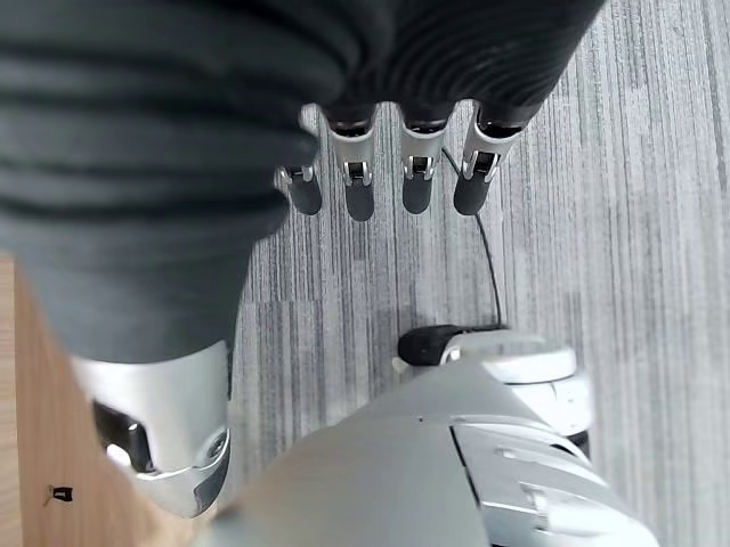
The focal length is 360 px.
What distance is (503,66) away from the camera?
2.82 inches

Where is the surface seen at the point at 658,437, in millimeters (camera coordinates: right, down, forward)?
(472, 219, 541)

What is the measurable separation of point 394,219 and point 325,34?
21.44 inches

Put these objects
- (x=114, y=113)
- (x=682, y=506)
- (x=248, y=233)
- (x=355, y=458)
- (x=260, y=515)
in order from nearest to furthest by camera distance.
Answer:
(x=114, y=113)
(x=248, y=233)
(x=260, y=515)
(x=355, y=458)
(x=682, y=506)

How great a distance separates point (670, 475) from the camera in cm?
53.5

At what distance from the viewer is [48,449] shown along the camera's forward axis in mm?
533

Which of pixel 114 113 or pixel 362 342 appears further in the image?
pixel 362 342

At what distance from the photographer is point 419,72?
0.231 ft

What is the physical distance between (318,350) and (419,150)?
471 millimetres

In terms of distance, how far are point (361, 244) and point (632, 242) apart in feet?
1.399

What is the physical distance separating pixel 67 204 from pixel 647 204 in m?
0.741

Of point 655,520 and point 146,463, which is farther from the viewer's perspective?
point 655,520

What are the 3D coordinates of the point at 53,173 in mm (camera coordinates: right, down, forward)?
(-35, -14, 42)

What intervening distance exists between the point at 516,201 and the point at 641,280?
22.7 centimetres

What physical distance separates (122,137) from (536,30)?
0.230 ft

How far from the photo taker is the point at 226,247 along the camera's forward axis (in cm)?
6.1

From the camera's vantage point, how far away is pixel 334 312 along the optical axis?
585 mm

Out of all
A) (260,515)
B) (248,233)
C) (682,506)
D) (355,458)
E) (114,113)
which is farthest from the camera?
(682,506)

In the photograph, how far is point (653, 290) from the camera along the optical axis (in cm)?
55.6

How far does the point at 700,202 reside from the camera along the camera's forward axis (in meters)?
0.561

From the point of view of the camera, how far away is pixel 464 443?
15.1 centimetres

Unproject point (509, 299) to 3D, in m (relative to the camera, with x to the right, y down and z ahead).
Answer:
(0.257, 0.011, 0.570)

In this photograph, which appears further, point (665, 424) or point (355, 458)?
point (665, 424)
